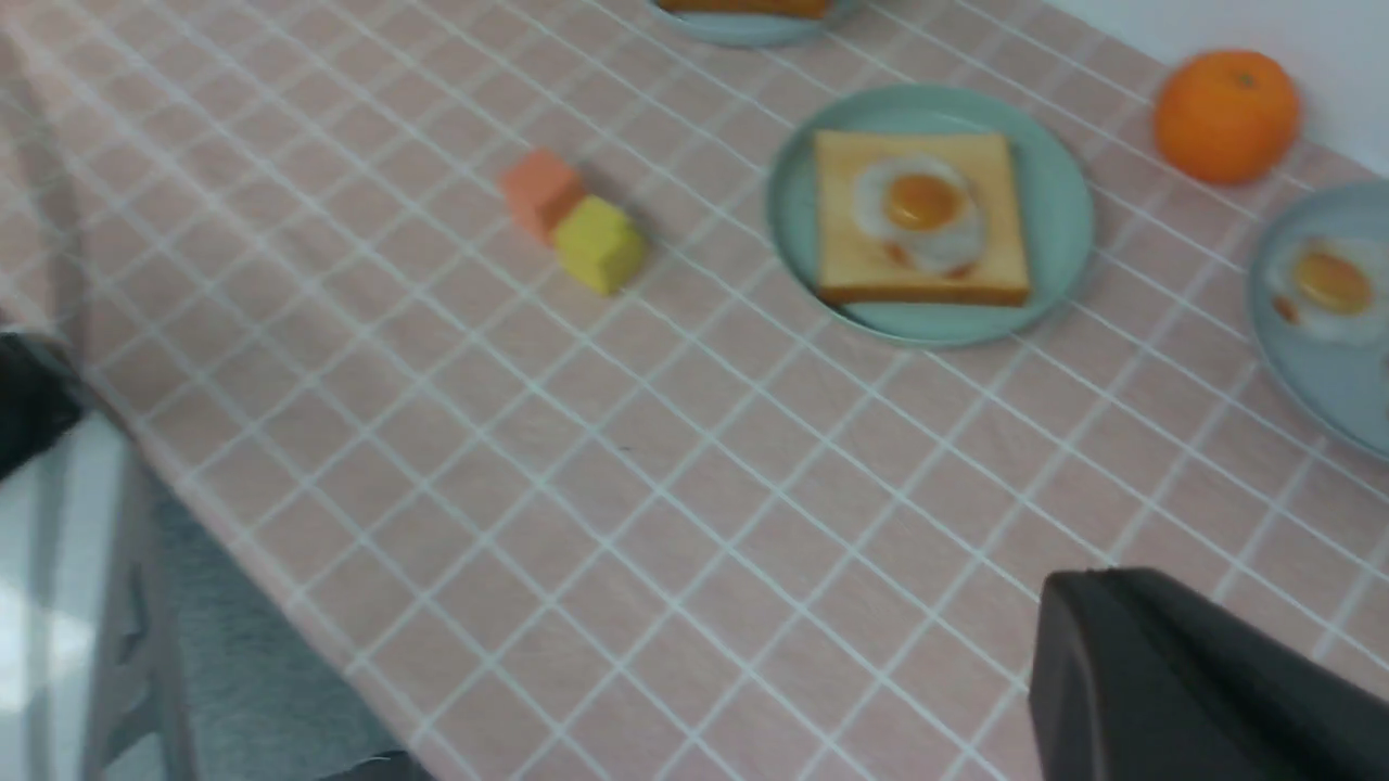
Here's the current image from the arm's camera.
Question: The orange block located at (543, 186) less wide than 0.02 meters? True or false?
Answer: False.

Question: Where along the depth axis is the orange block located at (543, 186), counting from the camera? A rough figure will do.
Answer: 0.55 meters.

